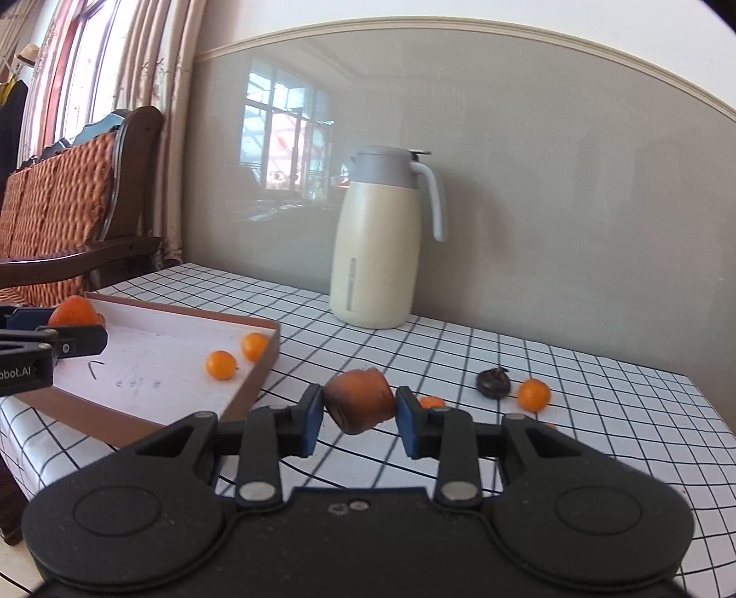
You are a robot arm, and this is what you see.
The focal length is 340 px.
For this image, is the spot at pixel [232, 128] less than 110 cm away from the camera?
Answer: yes
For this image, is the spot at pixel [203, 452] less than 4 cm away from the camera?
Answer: no
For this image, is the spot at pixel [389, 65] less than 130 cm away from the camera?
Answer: yes
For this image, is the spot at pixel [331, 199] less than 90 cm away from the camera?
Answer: yes
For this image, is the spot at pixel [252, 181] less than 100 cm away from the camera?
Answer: yes
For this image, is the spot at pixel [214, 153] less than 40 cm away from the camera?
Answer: no
